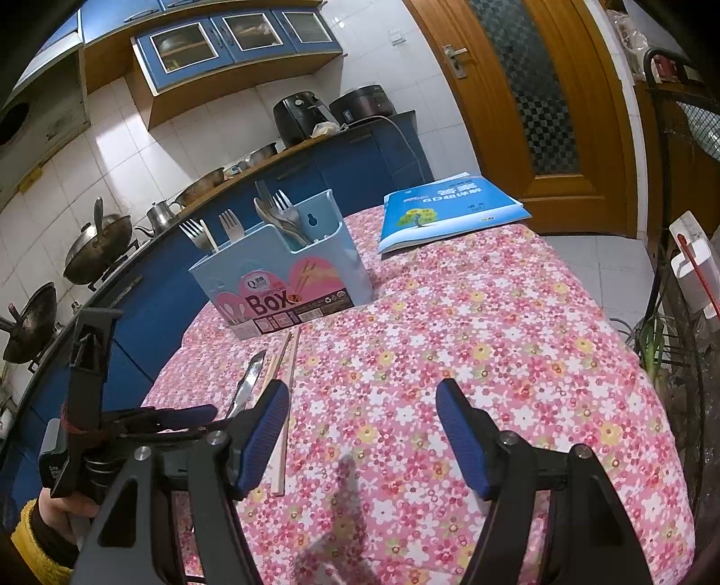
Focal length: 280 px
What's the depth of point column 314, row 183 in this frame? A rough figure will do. around 89cm
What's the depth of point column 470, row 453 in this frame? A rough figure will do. around 7cm
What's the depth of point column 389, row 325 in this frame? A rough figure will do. around 23cm
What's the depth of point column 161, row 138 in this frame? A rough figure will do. around 81cm
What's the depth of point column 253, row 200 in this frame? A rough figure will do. around 74cm
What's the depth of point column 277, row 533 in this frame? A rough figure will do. around 12cm
